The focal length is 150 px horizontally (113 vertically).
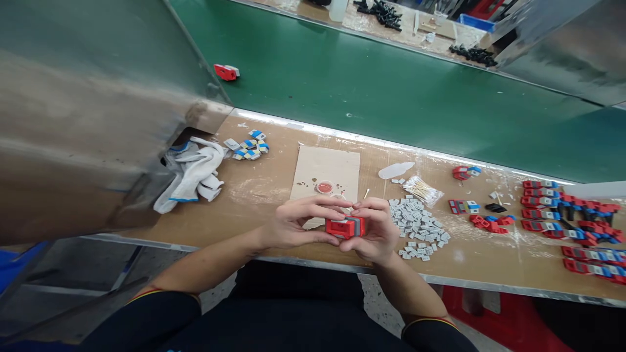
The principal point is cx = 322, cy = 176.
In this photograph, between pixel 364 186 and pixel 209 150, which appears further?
pixel 364 186

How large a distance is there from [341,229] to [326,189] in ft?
0.58

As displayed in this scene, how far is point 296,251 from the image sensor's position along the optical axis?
0.31m

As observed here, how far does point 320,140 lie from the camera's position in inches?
15.73

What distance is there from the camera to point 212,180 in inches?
12.19

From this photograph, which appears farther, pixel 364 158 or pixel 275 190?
pixel 364 158

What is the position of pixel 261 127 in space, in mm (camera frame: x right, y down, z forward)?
(-153, -164, 387)

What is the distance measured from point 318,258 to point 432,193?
336mm

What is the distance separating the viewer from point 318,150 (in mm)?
384

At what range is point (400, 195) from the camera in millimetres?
385

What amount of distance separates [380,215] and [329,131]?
0.33m

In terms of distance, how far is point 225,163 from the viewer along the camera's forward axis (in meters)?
0.35

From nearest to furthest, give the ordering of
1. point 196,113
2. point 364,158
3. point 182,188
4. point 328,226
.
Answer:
point 328,226 → point 182,188 → point 196,113 → point 364,158

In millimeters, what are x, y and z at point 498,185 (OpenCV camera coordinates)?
(520, 32, 448)

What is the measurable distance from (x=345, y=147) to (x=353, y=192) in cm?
15.6

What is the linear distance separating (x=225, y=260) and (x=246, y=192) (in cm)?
16.3

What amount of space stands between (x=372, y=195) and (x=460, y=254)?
27.9cm

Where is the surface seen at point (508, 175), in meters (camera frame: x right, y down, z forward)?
(0.572, -0.005, 0.468)

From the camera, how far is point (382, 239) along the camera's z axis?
19.6cm

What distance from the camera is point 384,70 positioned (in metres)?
0.55

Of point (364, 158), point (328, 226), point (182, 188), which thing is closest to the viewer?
point (328, 226)

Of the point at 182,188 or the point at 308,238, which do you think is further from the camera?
the point at 182,188

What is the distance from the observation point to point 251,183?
0.34 metres
